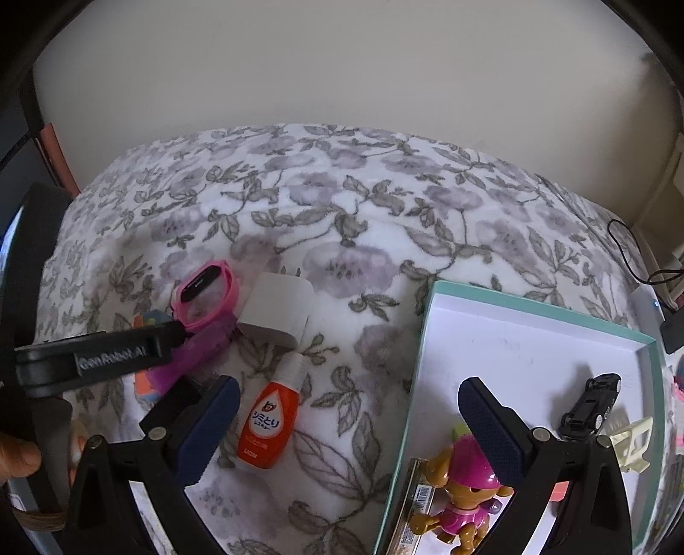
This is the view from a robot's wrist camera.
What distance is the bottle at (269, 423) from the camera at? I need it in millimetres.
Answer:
The depth is 132 mm.
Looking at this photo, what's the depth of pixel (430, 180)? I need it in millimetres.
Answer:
277 mm, roughly.
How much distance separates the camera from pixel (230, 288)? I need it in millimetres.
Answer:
Approximately 186 mm.
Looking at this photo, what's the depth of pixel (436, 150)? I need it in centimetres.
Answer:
32.2 cm, roughly.
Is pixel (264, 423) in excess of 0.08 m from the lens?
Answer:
Yes
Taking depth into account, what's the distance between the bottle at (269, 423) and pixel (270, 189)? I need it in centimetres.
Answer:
Best guess: 23.7 cm.
